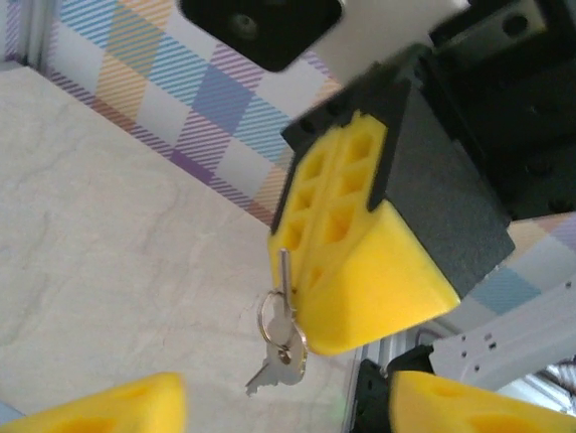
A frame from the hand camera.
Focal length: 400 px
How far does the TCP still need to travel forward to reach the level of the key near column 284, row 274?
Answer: 21 mm
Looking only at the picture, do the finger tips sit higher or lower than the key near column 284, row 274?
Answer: lower
